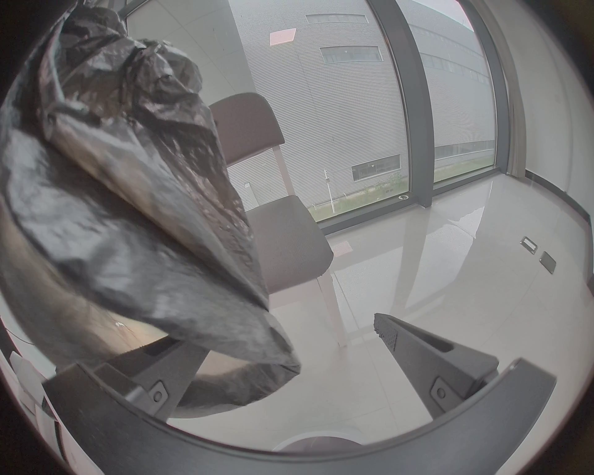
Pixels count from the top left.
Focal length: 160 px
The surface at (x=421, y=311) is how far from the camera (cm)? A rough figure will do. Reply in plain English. Estimated at 47 centimetres.
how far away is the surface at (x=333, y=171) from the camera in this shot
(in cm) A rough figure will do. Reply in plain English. Roughly 89 centimetres.
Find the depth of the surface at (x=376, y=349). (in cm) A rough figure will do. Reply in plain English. I'd say 43 centimetres.
